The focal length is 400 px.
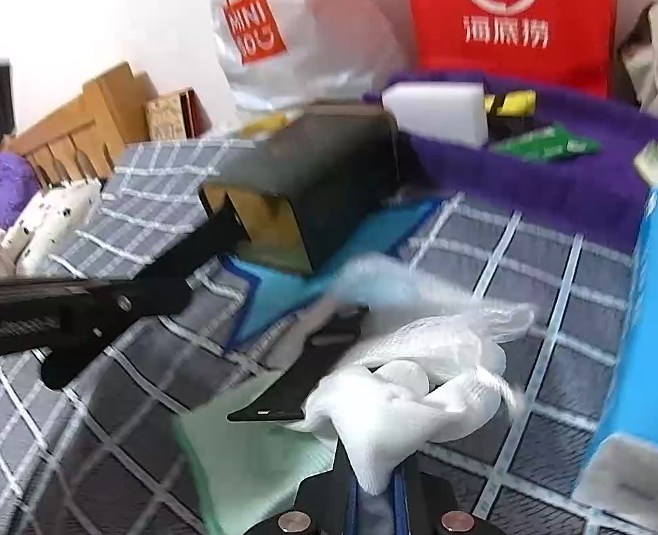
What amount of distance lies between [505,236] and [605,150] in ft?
0.57

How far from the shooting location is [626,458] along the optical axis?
8.1 centimetres

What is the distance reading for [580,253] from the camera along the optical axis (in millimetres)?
207

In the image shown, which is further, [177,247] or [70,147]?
[70,147]

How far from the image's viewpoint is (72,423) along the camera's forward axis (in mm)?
191

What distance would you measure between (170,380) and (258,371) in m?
0.05

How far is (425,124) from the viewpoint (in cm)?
31.1

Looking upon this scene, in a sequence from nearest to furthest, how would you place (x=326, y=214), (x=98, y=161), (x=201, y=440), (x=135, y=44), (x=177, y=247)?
(x=201, y=440)
(x=177, y=247)
(x=326, y=214)
(x=135, y=44)
(x=98, y=161)

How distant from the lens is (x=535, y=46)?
1.140 ft

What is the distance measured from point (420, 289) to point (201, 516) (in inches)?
6.04

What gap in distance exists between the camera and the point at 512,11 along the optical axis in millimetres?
337

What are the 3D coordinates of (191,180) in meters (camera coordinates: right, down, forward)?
(-0.140, -0.093, 0.393)

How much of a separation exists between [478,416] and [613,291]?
13.2cm

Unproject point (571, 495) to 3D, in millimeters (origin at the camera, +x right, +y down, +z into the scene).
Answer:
(88, 80, 110)

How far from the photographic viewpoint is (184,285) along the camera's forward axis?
195 millimetres

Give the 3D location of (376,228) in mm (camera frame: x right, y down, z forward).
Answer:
(30, -26, 263)

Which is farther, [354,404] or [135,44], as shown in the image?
[135,44]

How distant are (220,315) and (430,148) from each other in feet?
0.58

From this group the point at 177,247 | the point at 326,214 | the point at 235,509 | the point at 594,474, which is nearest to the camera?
the point at 594,474

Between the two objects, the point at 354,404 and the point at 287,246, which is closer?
the point at 354,404

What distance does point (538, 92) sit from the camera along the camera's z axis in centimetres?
35.9

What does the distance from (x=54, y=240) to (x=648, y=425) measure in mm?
1301

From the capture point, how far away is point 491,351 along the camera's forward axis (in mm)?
124
